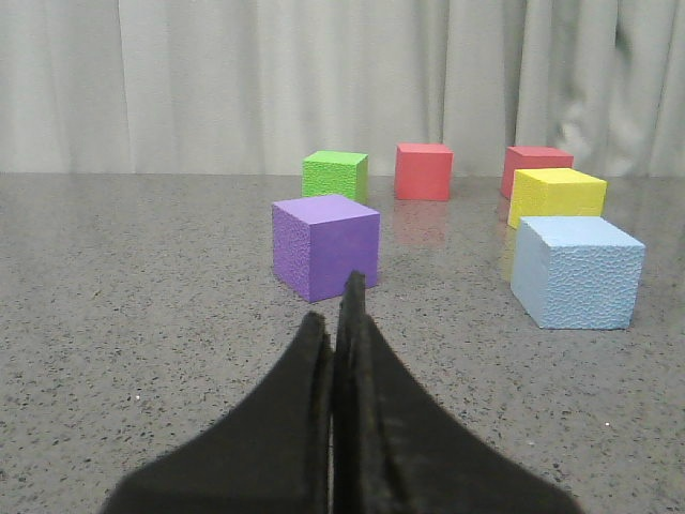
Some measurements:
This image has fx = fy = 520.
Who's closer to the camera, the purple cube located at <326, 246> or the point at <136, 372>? The point at <136, 372>, by the look of it.
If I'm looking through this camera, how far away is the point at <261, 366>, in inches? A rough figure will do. 12 in, roughly.
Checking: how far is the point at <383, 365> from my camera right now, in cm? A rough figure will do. The depth is 9 cm.
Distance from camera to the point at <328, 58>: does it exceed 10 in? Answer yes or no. yes
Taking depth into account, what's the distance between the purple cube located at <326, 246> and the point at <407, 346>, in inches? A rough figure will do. It's about 4 in.
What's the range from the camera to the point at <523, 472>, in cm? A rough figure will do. It's about 6 cm away.
